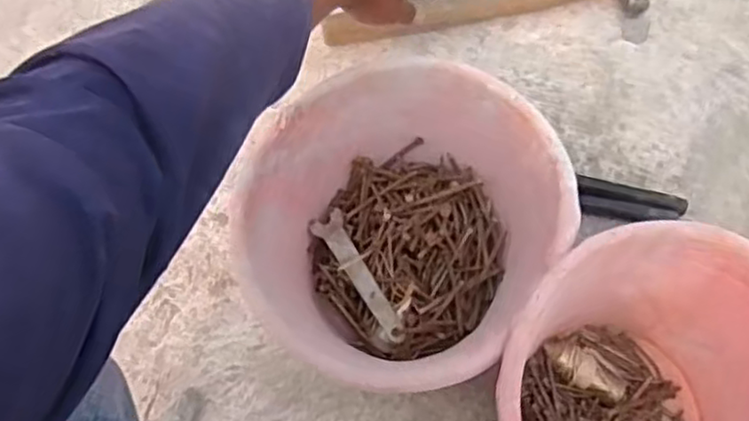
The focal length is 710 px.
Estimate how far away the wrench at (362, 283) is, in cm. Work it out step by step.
Edge pixels: (330, 214), (400, 341)
Physical span parallel to the image plane ≈ 12.3 cm
Span in pixels = √((400 − 330)² + (341 − 214)²) = 145 px
Distance from the camera = focal length × physical span ÷ span in pixels = 710 × 12.3 ÷ 145 = 60.2 cm
